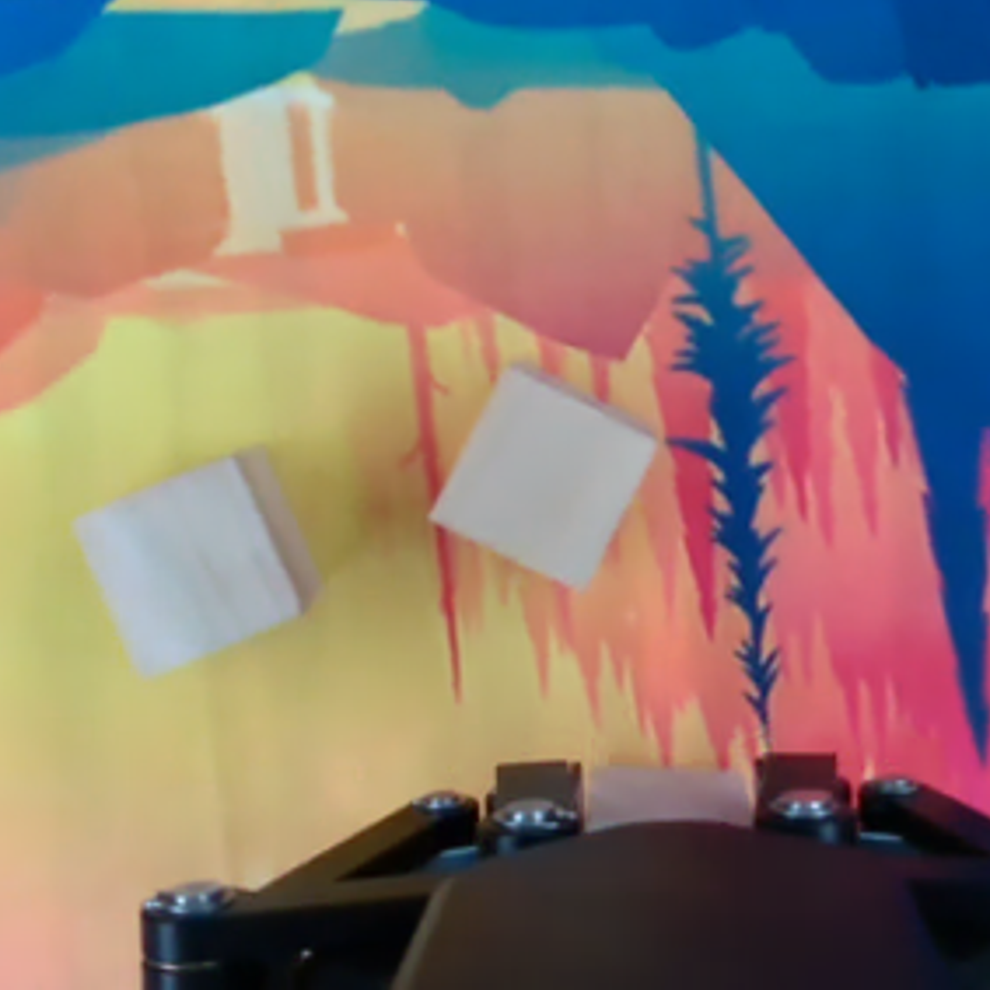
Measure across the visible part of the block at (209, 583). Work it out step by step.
Real size ≈ 3.0 cm
Edge pixels: (165, 480), (234, 641)
Apparent size = √((234 - 165)² + (641 - 480)²) = 175 px
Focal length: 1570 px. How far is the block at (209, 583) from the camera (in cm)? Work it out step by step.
Depth = focal length · real size / apparent size = 1570 · 3.0 / 175 = 26.9 cm
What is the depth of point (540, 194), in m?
0.300
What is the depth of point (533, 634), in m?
0.305
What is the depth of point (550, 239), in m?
0.301
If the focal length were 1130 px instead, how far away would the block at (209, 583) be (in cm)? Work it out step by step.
Depth = focal length · real size / apparent size = 1130 · 3.0 / 175 = 19.4 cm
